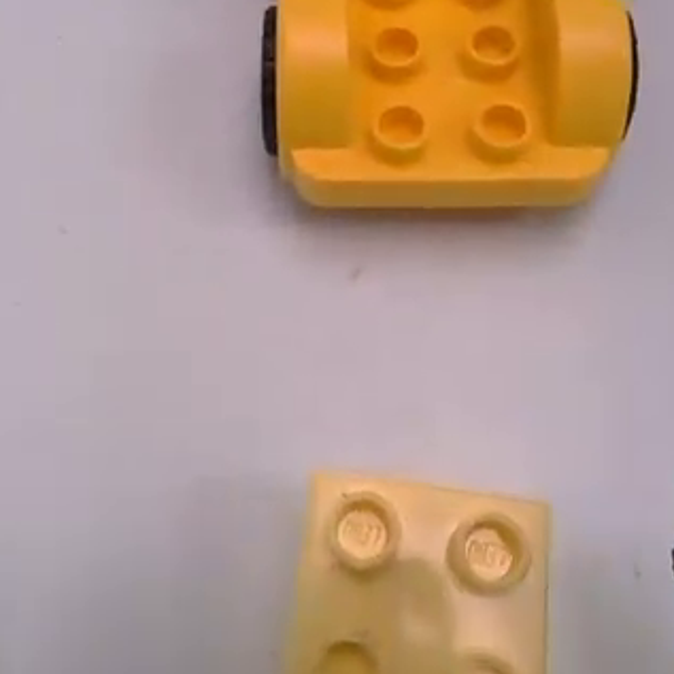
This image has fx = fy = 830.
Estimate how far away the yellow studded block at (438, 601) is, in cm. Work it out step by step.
Physical size ≈ 3.1 cm
Endpoints: (295, 599), (544, 604)
Apparent size = √((544 − 295)² + (604 − 599)²) = 249 px
Distance from the camera = focal length × physical size ÷ apparent size = 830 × 3.1 ÷ 249 = 10.3 cm
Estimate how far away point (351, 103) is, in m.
0.137
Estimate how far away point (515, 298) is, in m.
0.143
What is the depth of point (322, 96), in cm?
13.2
